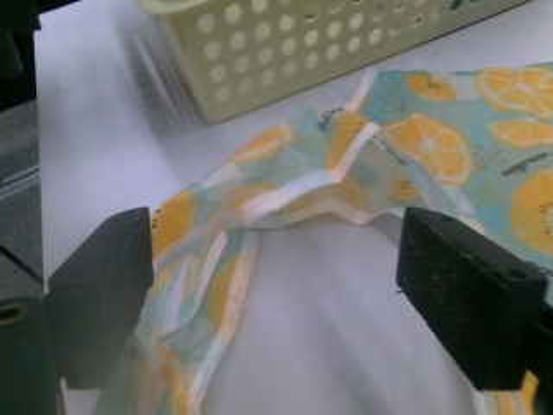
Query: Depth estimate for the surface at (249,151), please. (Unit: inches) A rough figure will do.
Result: around 8 in
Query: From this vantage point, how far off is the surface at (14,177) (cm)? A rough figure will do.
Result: around 116 cm
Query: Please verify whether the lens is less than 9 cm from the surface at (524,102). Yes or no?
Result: no
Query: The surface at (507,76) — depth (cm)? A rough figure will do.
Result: around 23 cm
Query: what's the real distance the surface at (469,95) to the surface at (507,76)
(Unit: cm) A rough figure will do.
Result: around 3 cm
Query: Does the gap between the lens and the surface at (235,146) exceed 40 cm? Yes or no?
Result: no
